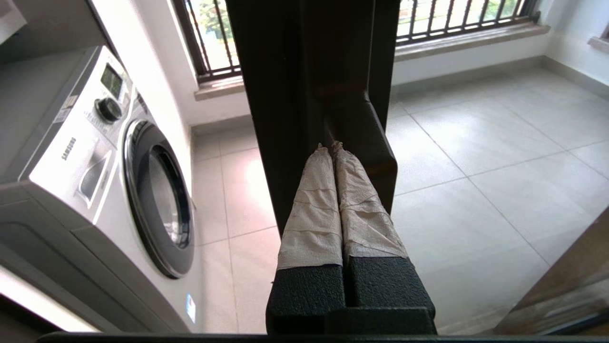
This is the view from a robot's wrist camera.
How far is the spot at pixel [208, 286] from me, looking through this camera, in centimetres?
128.5 centimetres.
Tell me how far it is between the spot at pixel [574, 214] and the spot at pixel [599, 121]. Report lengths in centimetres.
That's roughly 73.0 centimetres.
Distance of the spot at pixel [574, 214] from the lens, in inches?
The spot at pixel [574, 214] sits about 51.8 inches away.
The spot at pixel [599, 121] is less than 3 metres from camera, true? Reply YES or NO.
YES.
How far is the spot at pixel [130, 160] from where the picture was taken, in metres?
Roughly 0.761 metres.
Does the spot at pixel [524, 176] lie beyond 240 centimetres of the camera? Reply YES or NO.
NO.
